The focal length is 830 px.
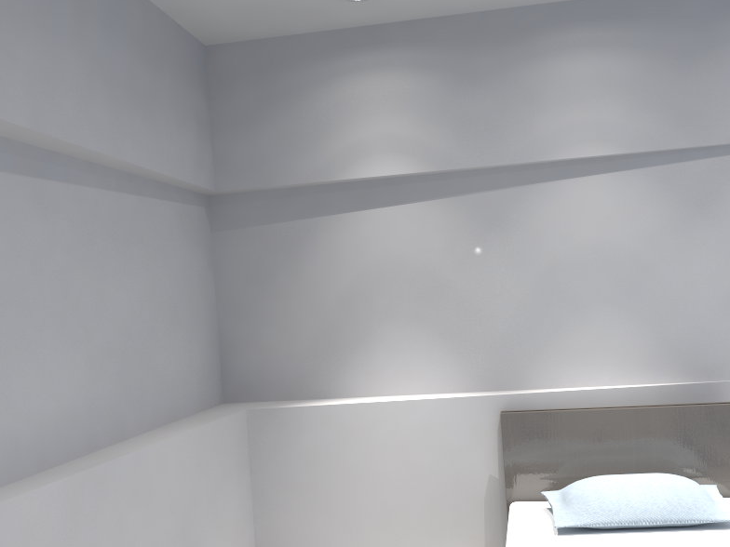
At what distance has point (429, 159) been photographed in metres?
4.06

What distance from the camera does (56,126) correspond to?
9.01 feet

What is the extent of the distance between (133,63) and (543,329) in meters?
2.22

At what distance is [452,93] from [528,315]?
3.76ft

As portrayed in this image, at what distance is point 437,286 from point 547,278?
537 mm

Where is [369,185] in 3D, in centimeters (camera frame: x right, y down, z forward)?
(2, -44, 420)

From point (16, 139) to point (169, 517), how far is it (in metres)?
1.53

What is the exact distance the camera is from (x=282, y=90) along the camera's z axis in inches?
165

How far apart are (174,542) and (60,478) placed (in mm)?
796

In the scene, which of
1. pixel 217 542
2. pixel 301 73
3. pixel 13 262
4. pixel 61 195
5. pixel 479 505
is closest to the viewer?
pixel 13 262

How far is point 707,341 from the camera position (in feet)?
12.7

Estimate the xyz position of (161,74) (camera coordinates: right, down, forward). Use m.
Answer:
(-0.90, -0.87, 3.66)

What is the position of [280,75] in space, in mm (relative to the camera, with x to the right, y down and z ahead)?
(-425, -996, 4190)

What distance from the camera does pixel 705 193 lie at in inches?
153

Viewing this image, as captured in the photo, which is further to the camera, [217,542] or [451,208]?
[451,208]

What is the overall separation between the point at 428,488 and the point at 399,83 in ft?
6.50

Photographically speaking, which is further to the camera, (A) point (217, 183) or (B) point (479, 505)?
(A) point (217, 183)

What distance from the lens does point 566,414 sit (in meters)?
3.77

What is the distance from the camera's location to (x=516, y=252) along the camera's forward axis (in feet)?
13.3

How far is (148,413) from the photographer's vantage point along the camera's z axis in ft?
11.5

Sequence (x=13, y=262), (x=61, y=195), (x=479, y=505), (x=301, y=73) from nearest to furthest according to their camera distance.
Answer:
(x=13, y=262) < (x=61, y=195) < (x=479, y=505) < (x=301, y=73)

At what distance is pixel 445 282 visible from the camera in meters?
4.11

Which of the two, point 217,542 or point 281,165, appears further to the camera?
point 281,165
